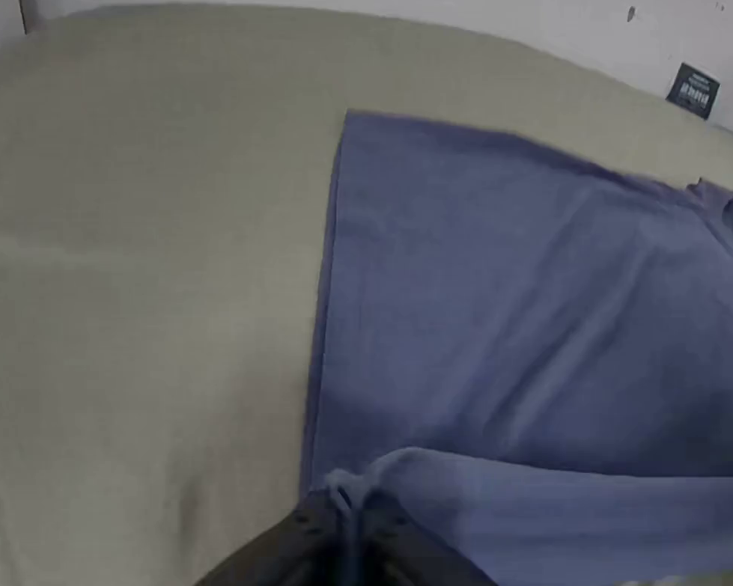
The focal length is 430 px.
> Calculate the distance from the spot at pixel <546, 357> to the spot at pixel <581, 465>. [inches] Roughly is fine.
Measured in 3D, the distance from the spot at pixel <546, 357> to the spot at pixel <581, 465> is 3 inches.
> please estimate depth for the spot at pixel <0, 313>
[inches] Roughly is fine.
From where the picture was taken, the spot at pixel <0, 313> is about 8 inches away.
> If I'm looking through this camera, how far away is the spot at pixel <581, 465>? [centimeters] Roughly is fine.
The z-distance from the camera to the spot at pixel <581, 465> is 21 centimeters.
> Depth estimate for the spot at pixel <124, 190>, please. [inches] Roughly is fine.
Relative to the camera, the spot at pixel <124, 190> sits at a depth of 12 inches.
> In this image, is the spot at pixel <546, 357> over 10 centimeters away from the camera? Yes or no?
Yes.
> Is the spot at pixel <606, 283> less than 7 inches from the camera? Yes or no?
No.
